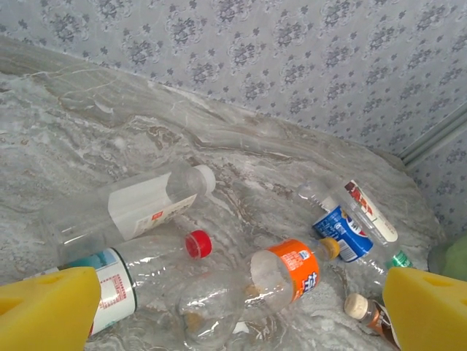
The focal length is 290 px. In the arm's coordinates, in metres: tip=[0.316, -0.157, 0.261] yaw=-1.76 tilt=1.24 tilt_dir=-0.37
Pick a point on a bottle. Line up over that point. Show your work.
Bottle: at (83, 224)
Going straight down, the gripper lands: below the picture
Error right in the picture ≈ -0.077 m
Error up in the picture ≈ 0.140 m
Picture right, in the arm's axes = (cos(yaw), sin(yaw)) = (cos(-1.76), sin(-1.76)) = (-0.188, -0.982)
Picture up, in the arm's axes = (-sin(yaw), cos(yaw)) = (0.982, -0.188)
Move = error right × picture right + error up × picture up = -0.077 × (-0.188, -0.982) + 0.140 × (0.982, -0.188) = (0.152, 0.049) m
Goal = tip + move = (0.316, -0.157) + (0.152, 0.049) = (0.468, -0.108) m
Distance to move = √(0.152² + 0.049²) = 0.160 m
Already lined up (within 0.02 m)? 0.160 ≥ 0.02, so no
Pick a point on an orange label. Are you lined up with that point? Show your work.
Orange label: at (297, 257)
Going straight down, the gripper lands: below the picture
Error right in the picture ≈ 0.159 m
Error up in the picture ≈ 0.122 m
Picture right, in the arm's axes = (cos(yaw), sin(yaw)) = (cos(-1.76), sin(-1.76)) = (-0.188, -0.982)
Picture up, in the arm's axes = (-sin(yaw), cos(yaw)) = (0.982, -0.188)
Move = error right × picture right + error up × picture up = 0.159 × (-0.188, -0.982) + 0.122 × (0.982, -0.188) = (0.090, -0.179) m
Goal = tip + move = (0.316, -0.157) + (0.090, -0.179) = (0.406, -0.336) m
Distance to move = √(0.090² + (-0.179)²) = 0.200 m
Lined up (within 0.02 m)? 0.200 ≥ 0.02, so no
